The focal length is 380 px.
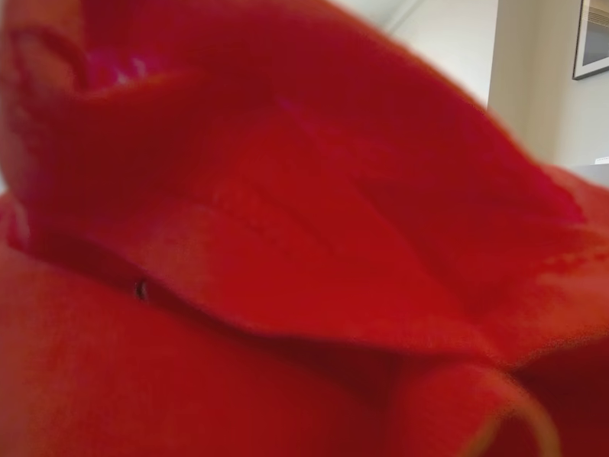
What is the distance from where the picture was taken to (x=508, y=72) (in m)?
1.887

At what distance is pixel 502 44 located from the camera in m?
1.874

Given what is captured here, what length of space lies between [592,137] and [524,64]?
58.1 centimetres

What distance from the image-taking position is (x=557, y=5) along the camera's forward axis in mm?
1755

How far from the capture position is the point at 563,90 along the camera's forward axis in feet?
5.571

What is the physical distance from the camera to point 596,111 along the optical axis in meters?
1.530

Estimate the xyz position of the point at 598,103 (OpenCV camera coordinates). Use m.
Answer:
(1.218, -0.518, 1.520)

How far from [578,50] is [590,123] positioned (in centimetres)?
35.0

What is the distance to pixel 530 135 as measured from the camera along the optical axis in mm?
1871

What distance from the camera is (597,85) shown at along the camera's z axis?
153.3cm

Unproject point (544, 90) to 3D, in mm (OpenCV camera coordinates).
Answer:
(1164, -669, 1805)

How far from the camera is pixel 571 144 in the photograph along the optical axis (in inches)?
64.67

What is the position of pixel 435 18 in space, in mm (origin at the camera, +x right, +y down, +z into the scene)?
(825, -1314, 2381)

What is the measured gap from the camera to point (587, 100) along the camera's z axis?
157.6 cm
